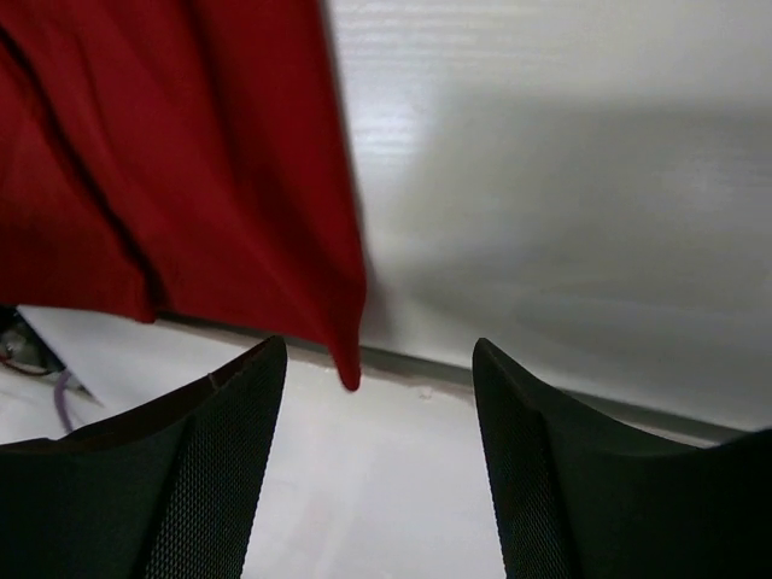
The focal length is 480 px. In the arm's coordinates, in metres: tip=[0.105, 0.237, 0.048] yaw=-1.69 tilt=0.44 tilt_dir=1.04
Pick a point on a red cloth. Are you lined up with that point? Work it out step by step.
Red cloth: at (175, 180)
Spot straight below the gripper: (419, 281)
Offset right in the image: about -0.097 m
Offset up in the image: about 0.026 m
Image right, in the arm's axes = (cos(yaw), sin(yaw)) = (cos(-1.69), sin(-1.69)) = (-0.119, -0.993)
Image up, in the arm's axes = (-sin(yaw), cos(yaw)) = (0.993, -0.119)
Move = offset right * image right + offset up * image up = -0.097 * (-0.119, -0.993) + 0.026 * (0.993, -0.119) = (0.037, 0.093) m
New position = tip + move = (0.105, 0.237) + (0.037, 0.093) = (0.142, 0.330) m
Length of the move = sqrt(0.037^2 + 0.093^2) = 0.100 m
Lined up (within 0.02 m)? 0.100 >= 0.02, so no
